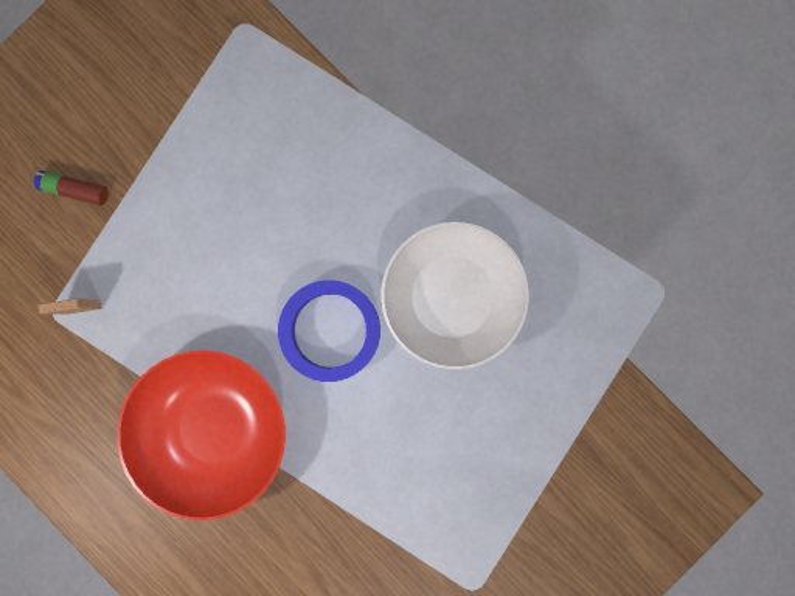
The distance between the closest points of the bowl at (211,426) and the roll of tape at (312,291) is 2.9cm.
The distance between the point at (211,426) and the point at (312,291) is 17.7cm.
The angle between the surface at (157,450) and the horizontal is 34 degrees.
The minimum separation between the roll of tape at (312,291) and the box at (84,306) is 19.1cm.
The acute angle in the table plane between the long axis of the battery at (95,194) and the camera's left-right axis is 14 degrees.
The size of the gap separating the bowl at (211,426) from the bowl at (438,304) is 12.9cm.
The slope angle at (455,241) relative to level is 46 degrees.
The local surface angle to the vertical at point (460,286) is 90 degrees.
